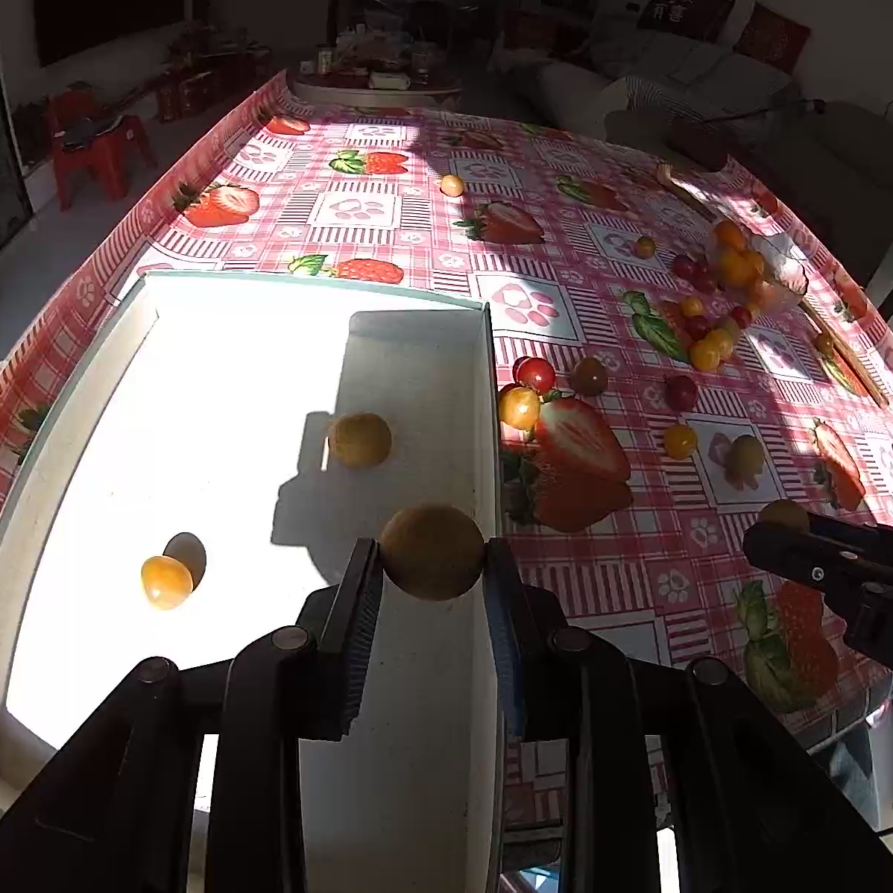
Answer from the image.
Prompt: How wide is the round brown fruit at column 434, row 548 from the gripper's point of view?
1) 13 millimetres
2) 7 millimetres
3) 3 millimetres
4) 27 millimetres
Response: 4) 27 millimetres

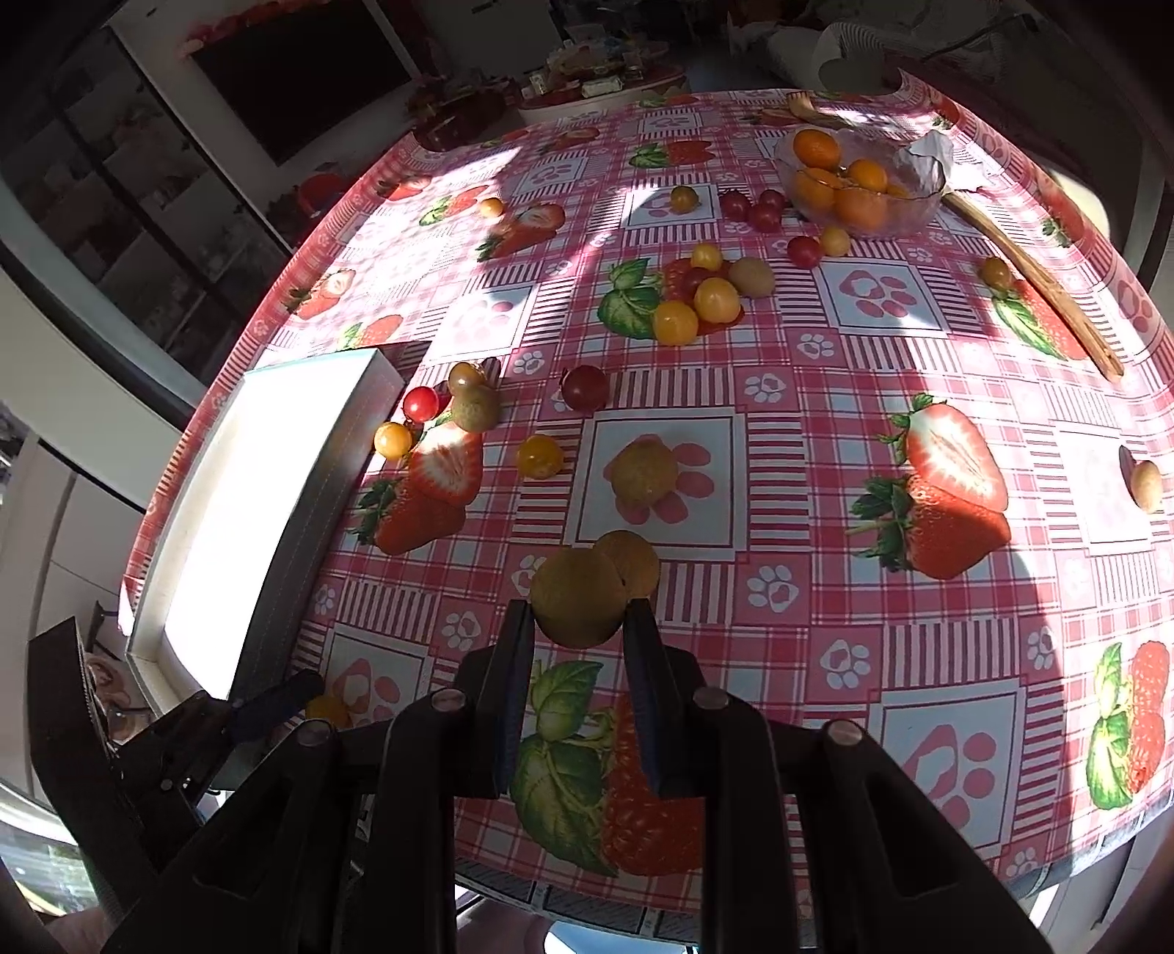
Prompt: How wide is the brown fruit at column 642, row 472 from the gripper's point of view?
1) 61 millimetres
2) 132 millimetres
3) 28 millimetres
4) 13 millimetres
Response: 3) 28 millimetres

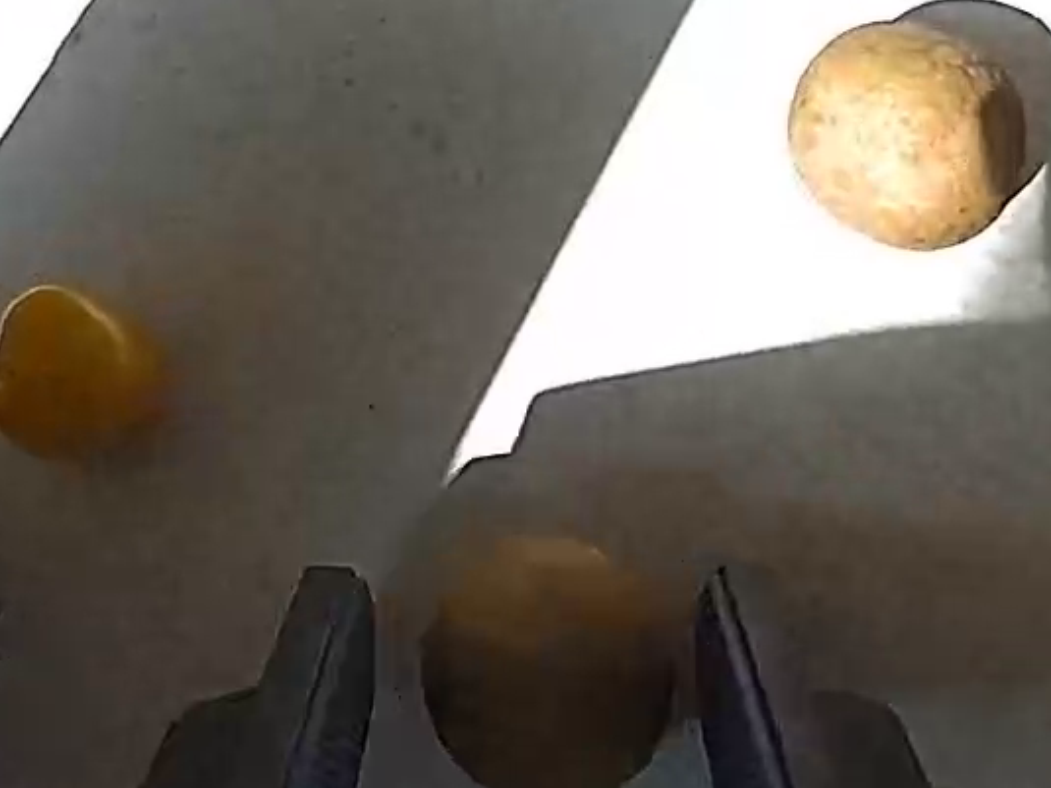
Prompt: How wide is the yellow-brown round fruit at column 902, row 124 from the gripper's point of view?
1) 26 millimetres
2) 40 millimetres
Response: 1) 26 millimetres

